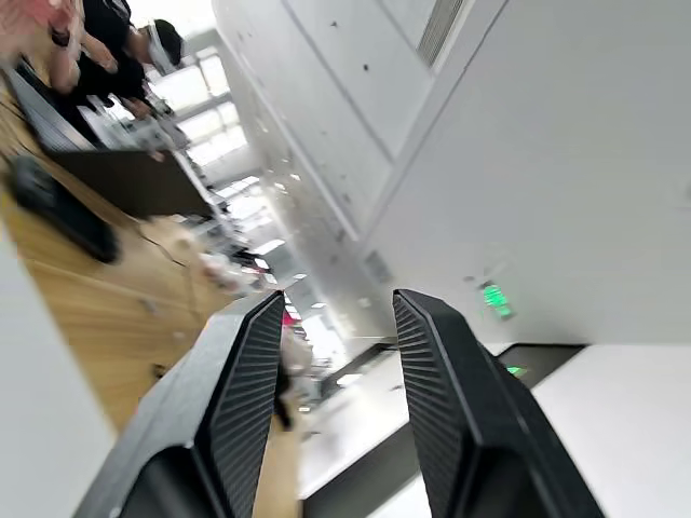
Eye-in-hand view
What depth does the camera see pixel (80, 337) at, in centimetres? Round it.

~40 centimetres

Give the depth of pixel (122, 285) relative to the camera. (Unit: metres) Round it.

~0.59 metres

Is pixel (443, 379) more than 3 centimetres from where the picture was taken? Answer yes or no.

yes

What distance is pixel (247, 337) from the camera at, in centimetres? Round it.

~7 centimetres

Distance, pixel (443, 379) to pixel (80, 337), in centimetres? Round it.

~49 centimetres

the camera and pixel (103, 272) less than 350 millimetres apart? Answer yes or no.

no

